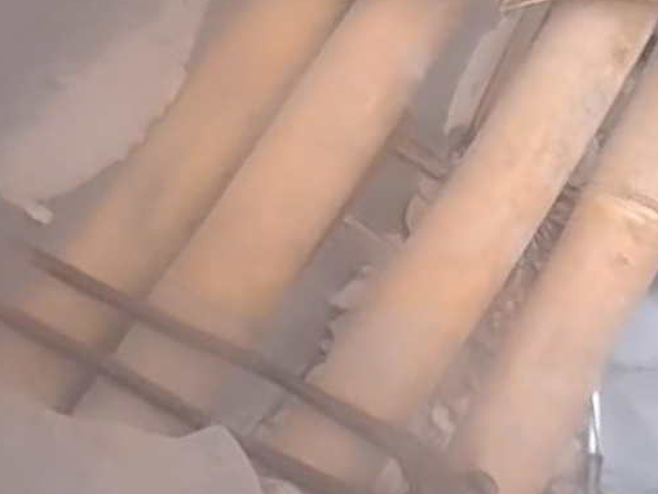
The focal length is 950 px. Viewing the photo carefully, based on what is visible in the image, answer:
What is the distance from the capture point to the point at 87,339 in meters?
0.584

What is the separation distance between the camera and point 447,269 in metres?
0.530

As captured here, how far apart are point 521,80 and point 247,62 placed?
168 mm

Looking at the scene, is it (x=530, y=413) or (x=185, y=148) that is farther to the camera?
(x=185, y=148)

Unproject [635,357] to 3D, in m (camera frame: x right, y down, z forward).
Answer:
(0.719, 0.263, 2.203)

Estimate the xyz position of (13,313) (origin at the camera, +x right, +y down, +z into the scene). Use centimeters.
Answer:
(-17.3, 3.5, 57.8)

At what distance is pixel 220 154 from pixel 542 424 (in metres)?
0.245

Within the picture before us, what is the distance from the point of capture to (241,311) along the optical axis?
0.579 metres

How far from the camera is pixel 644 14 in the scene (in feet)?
1.743

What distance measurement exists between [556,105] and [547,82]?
0.015m

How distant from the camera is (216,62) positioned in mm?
598

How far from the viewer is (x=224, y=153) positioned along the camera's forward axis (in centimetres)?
58.5

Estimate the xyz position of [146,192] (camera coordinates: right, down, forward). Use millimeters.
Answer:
(-105, -34, 583)

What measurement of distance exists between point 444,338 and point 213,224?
15.2 cm

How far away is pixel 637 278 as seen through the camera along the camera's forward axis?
0.528 metres

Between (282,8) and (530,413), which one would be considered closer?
(530,413)

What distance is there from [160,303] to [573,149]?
0.252m

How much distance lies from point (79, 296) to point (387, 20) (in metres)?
0.237

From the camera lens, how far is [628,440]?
219.1cm

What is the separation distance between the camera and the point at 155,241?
1.918ft

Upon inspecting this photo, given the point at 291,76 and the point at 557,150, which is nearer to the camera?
the point at 557,150
